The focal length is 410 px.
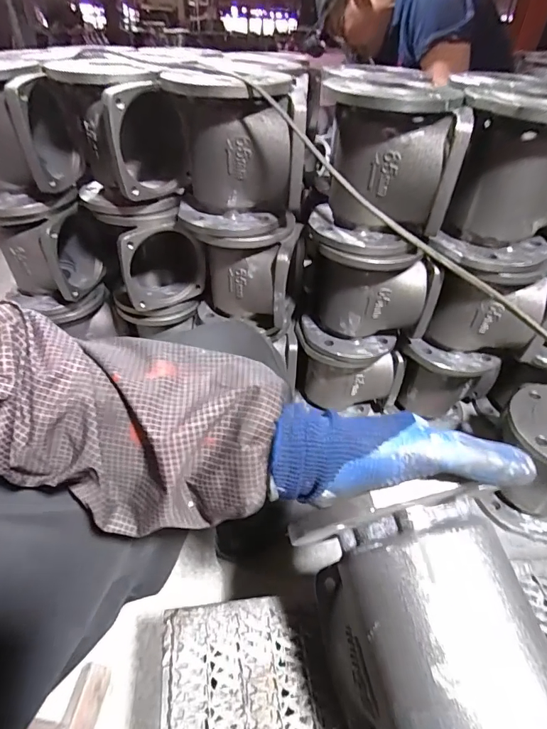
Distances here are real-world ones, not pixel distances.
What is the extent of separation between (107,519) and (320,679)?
27.4 centimetres

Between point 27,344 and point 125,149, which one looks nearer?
point 27,344

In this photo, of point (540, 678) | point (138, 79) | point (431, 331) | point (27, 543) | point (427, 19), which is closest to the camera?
point (540, 678)

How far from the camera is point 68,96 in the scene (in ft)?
2.167

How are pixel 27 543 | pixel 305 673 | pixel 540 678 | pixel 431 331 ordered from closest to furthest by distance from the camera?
pixel 540 678 → pixel 27 543 → pixel 305 673 → pixel 431 331

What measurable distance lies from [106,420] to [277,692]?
31.0 cm

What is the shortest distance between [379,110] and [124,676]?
78.3 centimetres

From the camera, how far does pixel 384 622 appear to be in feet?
0.858

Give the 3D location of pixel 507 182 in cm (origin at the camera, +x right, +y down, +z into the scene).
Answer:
(30.1, -23.3, 52.2)

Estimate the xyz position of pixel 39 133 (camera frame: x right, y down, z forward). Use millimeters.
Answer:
(-404, -400, 702)

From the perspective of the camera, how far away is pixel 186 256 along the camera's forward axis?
2.774 feet

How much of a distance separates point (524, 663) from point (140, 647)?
0.513 metres

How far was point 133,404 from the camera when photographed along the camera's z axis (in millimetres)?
237

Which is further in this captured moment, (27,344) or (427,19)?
(427,19)

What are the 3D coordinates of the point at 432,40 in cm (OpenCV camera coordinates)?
(38.4, -77.9, 97.7)

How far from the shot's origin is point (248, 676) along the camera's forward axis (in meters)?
0.378

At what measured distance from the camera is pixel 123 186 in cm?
62.6

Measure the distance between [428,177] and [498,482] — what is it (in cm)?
42.8

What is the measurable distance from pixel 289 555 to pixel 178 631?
0.835 ft

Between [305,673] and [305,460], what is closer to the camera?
[305,460]

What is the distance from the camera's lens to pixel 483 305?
0.631 metres

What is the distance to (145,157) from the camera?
0.717m

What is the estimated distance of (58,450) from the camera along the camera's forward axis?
0.809 ft
